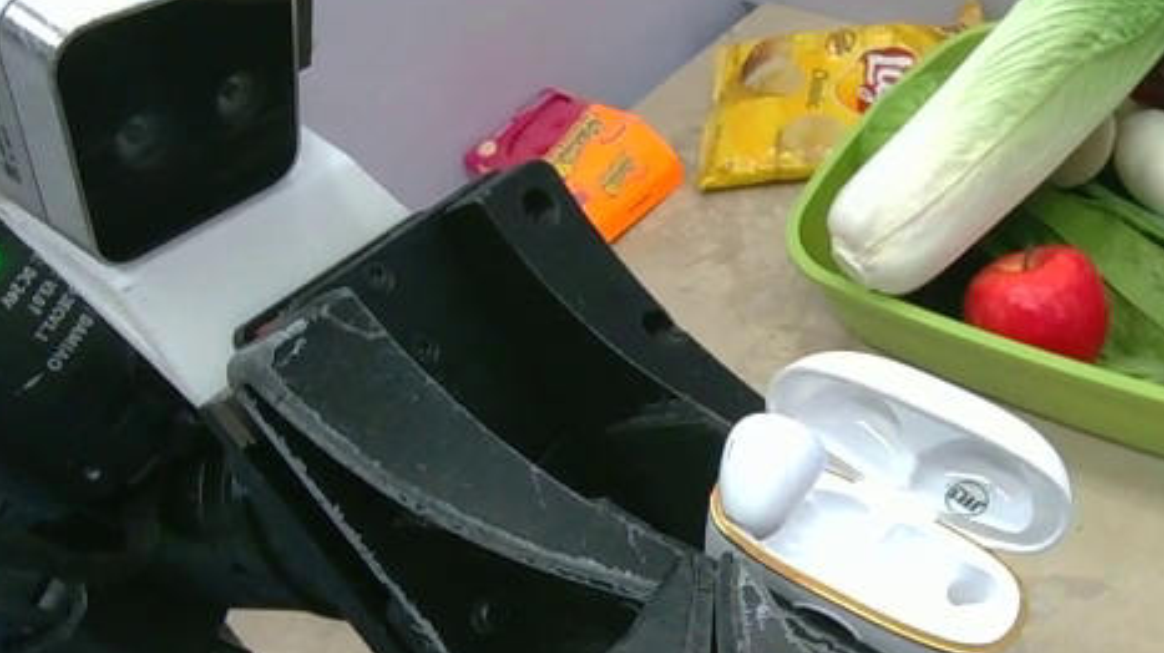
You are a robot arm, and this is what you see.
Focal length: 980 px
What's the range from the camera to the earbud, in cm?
The earbud is at a depth of 14.7 centimeters.
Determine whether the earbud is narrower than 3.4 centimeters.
Yes.
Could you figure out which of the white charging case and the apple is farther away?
Looking at the white charging case and the apple, the one further back is the apple.
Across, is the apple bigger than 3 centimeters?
Yes.
